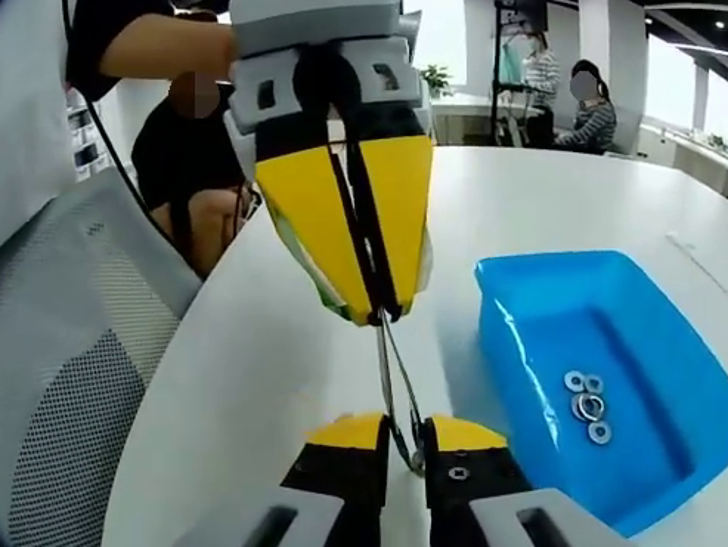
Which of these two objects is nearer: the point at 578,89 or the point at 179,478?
the point at 179,478

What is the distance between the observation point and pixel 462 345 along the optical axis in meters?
0.19

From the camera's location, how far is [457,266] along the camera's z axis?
26.6 cm

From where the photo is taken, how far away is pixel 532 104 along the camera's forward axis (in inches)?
68.75

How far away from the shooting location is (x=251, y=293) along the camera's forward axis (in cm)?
26.7

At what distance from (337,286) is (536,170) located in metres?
0.57

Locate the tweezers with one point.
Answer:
[396, 380]

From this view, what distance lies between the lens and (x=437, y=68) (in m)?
2.58

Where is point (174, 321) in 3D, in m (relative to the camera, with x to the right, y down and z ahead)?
(-0.186, 0.045, 0.262)

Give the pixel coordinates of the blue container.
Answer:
(703, 463)

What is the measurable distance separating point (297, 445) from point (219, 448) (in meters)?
0.05

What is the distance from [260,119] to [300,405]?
0.492 ft

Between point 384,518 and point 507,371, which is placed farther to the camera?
point 507,371

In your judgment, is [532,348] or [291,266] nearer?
[532,348]

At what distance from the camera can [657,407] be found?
11.1 cm

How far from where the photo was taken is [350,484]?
0.06m

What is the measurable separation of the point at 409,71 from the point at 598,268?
0.594 feet

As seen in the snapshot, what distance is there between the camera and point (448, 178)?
0.47 meters

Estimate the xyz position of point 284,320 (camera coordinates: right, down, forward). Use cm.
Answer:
(-6.2, 3.5, 23.5)
